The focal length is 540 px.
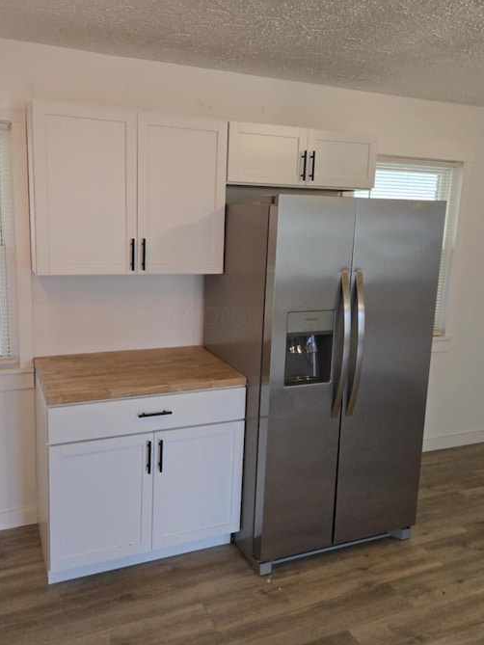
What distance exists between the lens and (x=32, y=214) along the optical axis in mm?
2447

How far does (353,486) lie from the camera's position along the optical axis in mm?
2752

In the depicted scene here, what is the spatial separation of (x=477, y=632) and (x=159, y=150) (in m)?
2.59

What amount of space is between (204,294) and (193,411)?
81cm

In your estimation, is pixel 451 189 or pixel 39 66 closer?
pixel 39 66

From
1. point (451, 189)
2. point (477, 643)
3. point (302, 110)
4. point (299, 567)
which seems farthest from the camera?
point (451, 189)

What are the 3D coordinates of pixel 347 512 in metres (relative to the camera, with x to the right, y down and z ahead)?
(0.54, 0.97, 2.77)

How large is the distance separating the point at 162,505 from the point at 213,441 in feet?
1.27

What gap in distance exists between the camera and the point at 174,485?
2.58m

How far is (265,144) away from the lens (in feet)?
9.12

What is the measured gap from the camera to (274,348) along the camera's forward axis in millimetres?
2431

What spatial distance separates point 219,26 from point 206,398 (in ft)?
5.43

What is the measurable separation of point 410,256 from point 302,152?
2.62 ft

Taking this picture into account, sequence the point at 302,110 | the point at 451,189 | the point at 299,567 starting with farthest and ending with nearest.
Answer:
the point at 451,189 → the point at 302,110 → the point at 299,567

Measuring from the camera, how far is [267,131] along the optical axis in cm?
277

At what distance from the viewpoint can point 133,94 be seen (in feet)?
9.09

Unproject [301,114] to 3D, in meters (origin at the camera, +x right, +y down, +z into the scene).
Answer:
(0.35, -1.25, 3.21)

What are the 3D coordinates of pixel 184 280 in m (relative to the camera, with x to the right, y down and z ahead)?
(-0.33, -0.24, 3.07)

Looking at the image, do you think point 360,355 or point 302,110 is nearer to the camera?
point 360,355

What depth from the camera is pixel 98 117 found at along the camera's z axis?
2.42m

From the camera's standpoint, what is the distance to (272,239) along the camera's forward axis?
2.37 meters

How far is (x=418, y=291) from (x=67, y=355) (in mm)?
1847

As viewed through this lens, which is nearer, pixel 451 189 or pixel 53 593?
pixel 53 593
